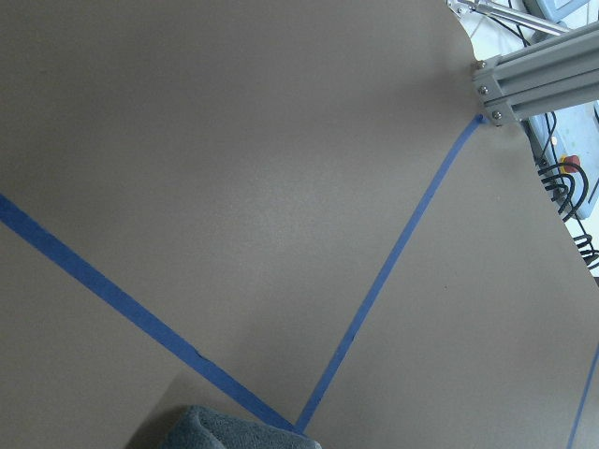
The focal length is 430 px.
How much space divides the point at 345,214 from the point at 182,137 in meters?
0.14

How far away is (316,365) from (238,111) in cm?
18.9

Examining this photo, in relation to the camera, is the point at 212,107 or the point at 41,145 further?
the point at 212,107

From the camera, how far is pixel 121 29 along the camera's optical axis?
25.0cm

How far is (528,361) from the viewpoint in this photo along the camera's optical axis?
0.49 meters

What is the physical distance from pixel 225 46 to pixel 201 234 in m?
0.13

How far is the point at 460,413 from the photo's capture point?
0.41m

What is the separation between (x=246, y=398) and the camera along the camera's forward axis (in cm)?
28.6

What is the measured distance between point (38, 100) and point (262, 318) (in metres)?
0.18

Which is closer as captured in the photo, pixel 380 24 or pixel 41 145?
pixel 41 145

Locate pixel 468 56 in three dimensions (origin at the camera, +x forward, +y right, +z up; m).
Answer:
(0.446, 0.174, 0.175)

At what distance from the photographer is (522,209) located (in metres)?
0.49

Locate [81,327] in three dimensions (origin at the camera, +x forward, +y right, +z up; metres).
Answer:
(0.232, -0.116, -0.054)

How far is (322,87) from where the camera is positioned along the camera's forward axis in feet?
1.10

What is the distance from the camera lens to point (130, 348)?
0.25 meters

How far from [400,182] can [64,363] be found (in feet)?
0.93

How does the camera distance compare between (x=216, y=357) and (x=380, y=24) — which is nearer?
(x=216, y=357)

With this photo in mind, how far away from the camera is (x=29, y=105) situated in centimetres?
22.2

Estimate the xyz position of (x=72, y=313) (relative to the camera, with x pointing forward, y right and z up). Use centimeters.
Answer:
(23.0, -12.0, -4.6)

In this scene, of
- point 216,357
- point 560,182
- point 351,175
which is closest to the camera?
point 216,357

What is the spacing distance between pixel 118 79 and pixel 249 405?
0.716ft

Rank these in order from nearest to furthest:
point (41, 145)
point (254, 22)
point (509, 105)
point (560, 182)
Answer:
point (41, 145) → point (254, 22) → point (509, 105) → point (560, 182)

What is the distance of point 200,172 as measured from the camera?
10.81 inches
